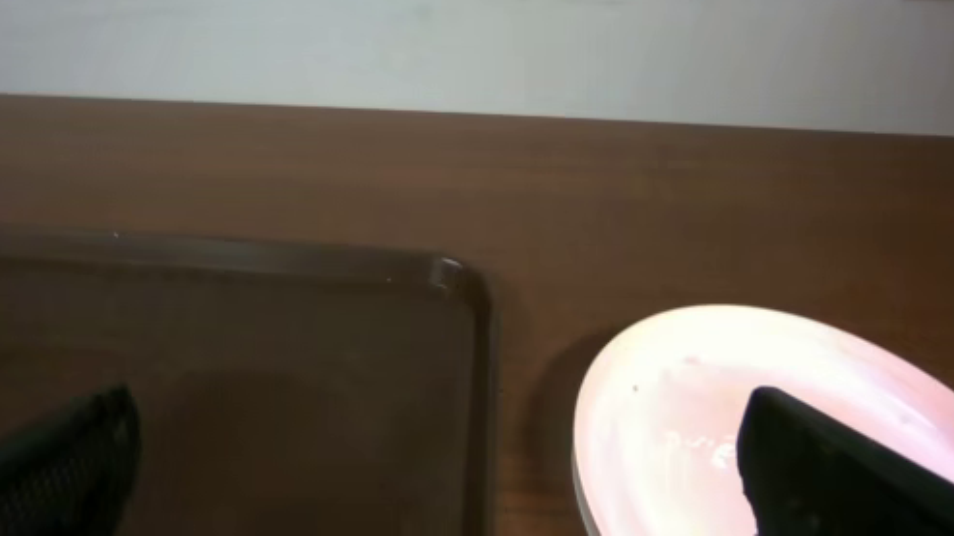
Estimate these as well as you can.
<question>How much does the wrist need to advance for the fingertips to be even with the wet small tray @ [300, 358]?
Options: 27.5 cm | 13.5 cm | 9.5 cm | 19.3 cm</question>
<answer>19.3 cm</answer>
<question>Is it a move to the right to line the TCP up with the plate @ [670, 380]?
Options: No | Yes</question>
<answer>Yes</answer>
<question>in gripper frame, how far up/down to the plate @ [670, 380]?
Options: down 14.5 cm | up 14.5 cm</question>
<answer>down 14.5 cm</answer>
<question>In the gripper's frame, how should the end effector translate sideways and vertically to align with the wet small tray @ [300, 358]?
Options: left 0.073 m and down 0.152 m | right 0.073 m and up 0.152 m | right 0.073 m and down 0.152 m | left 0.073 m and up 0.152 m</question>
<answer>left 0.073 m and down 0.152 m</answer>
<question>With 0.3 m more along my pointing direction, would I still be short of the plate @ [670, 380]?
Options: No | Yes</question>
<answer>No</answer>
